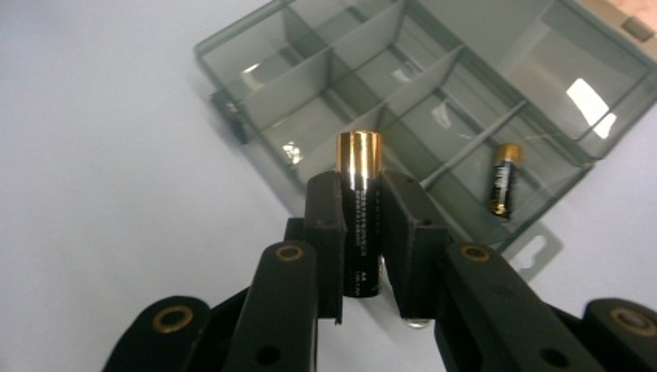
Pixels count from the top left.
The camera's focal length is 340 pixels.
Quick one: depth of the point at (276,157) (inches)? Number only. 7.2
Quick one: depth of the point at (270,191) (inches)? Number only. 8.4
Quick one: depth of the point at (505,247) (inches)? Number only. 6.4
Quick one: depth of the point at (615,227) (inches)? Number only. 8.2
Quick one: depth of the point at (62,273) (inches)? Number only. 7.7
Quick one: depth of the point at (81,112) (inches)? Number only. 9.0
